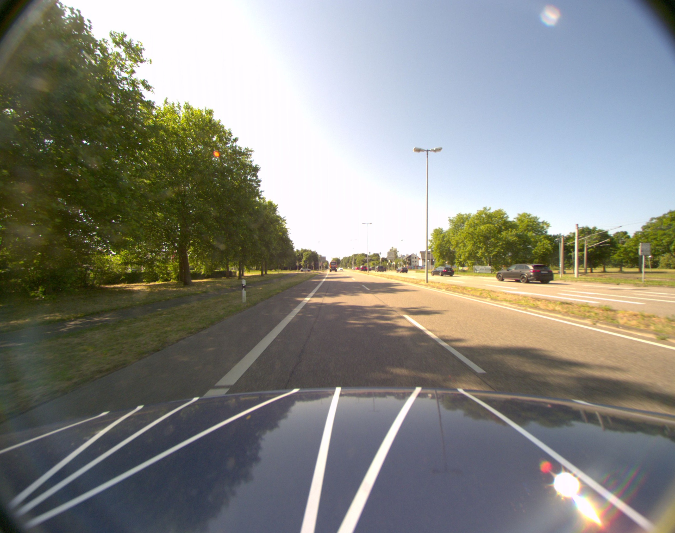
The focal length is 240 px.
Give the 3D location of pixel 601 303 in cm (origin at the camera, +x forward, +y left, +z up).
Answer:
(956, -1059, -137)

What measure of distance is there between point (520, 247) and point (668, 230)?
19.6 meters

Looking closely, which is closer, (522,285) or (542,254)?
(522,285)

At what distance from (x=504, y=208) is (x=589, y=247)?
2021cm

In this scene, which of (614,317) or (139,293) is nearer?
(614,317)

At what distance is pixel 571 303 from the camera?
30.6ft

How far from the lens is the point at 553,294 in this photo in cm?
1253

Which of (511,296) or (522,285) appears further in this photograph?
(522,285)

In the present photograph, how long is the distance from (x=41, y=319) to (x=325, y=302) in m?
11.3

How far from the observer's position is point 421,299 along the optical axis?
11068mm

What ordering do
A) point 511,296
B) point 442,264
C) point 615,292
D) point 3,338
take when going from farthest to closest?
point 442,264 → point 615,292 → point 511,296 → point 3,338

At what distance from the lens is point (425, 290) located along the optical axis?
15086 millimetres

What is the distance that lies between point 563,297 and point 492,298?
4.00 metres

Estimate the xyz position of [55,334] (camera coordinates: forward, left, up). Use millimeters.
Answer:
(7027, 8386, -1919)

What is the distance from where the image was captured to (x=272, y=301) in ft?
39.6

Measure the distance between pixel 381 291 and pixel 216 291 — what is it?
12.6 m

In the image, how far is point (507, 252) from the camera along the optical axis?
160 feet

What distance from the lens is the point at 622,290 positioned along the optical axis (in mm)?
14886

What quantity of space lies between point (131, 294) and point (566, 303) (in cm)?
2704

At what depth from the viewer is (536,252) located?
2148 inches

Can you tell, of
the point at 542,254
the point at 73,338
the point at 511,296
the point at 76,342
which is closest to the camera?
the point at 76,342

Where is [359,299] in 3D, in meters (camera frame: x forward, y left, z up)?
(11.63, -1.03, -1.49)

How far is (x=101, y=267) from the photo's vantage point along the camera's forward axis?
22.7 metres
